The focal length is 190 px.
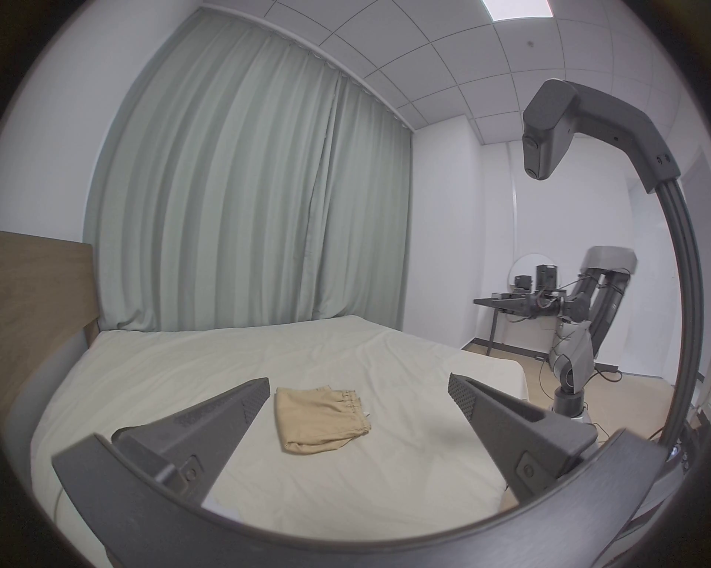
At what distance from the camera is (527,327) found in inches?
75.48

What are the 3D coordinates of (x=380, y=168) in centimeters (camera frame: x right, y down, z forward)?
(27.8, -126.0, 187.9)

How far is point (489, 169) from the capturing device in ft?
7.087

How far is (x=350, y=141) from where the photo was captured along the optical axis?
1.545m

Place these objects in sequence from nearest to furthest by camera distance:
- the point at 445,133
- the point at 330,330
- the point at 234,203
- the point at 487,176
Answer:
the point at 234,203 < the point at 330,330 < the point at 445,133 < the point at 487,176

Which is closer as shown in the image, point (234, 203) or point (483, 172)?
point (234, 203)

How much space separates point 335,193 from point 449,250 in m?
1.364

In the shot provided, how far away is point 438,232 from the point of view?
2.082 meters

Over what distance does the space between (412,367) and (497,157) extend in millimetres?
3113

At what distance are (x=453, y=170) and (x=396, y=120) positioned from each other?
3.332 feet

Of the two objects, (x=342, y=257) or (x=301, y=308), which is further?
(x=342, y=257)

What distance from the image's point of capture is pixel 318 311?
5.341 feet

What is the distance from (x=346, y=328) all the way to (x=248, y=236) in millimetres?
949

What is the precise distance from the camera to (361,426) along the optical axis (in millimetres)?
443

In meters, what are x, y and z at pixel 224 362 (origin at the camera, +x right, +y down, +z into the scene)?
(-0.559, 0.337, 0.695)

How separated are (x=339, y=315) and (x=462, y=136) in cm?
256.2

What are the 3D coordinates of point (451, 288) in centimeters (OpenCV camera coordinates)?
(106.5, 4.5, 199.3)

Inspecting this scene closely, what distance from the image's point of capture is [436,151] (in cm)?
204.4

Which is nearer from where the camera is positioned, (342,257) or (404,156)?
(342,257)

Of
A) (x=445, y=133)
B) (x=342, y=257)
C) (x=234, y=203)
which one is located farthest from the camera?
(x=445, y=133)

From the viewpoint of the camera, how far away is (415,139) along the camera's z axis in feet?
7.332

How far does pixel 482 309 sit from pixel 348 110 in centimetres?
280.6

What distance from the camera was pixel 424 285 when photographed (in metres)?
2.197
